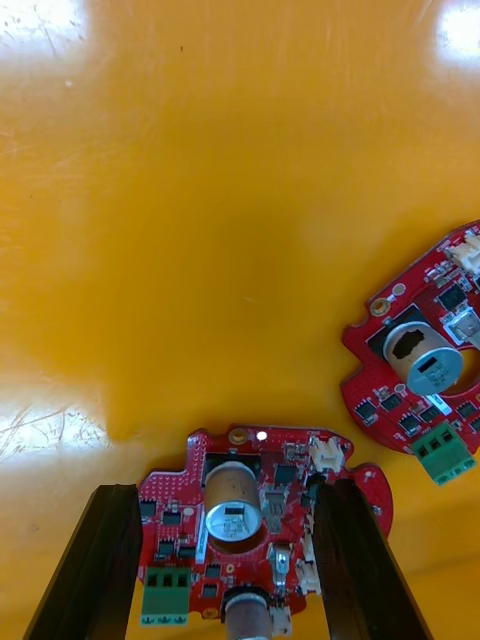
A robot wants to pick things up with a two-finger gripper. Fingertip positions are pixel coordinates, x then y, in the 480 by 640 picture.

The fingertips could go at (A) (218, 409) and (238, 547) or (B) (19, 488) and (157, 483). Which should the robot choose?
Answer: A

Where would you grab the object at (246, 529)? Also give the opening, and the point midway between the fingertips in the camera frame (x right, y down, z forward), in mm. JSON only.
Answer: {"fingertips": [[168, 492], [292, 474]], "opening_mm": 38, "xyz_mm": [0, 53, 119]}

